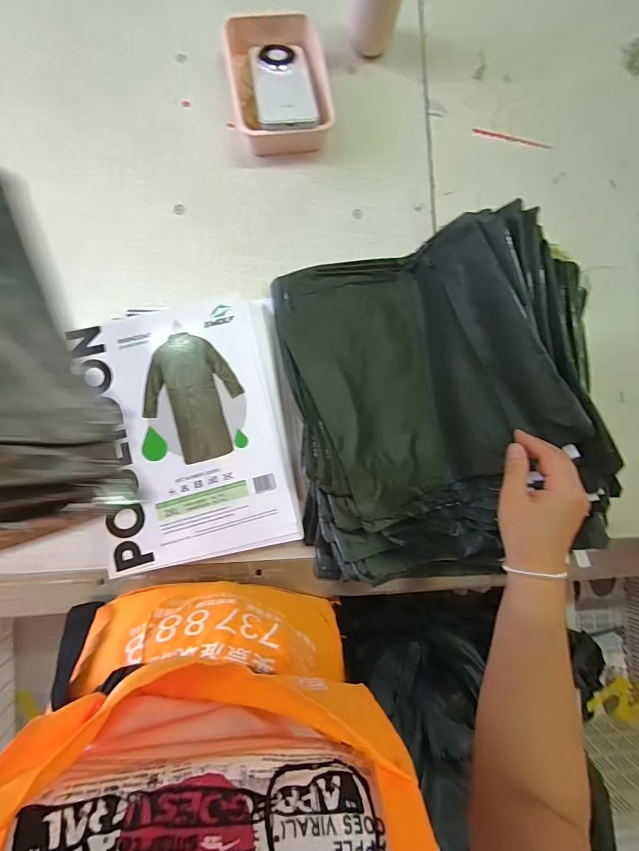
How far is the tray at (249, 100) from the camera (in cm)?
49.2
